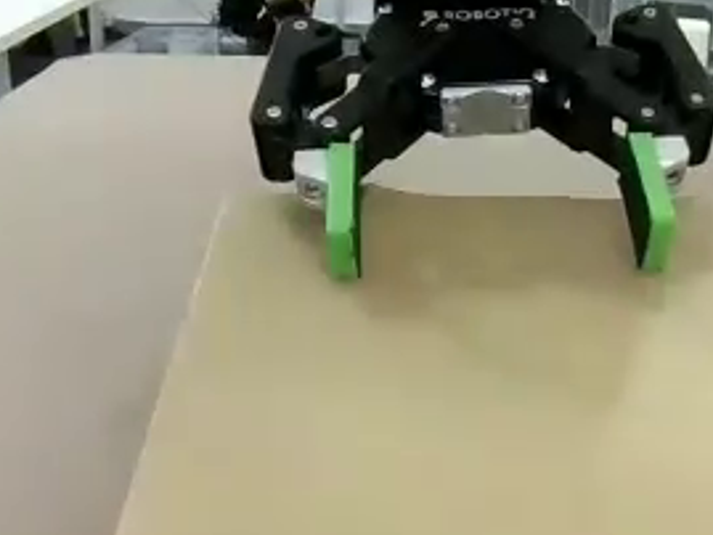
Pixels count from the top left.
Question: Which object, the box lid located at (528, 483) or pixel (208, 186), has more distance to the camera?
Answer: Pixel (208, 186)

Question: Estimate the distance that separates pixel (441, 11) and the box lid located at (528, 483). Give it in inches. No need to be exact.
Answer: About 8 inches

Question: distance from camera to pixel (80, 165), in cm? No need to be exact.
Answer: About 58 centimetres

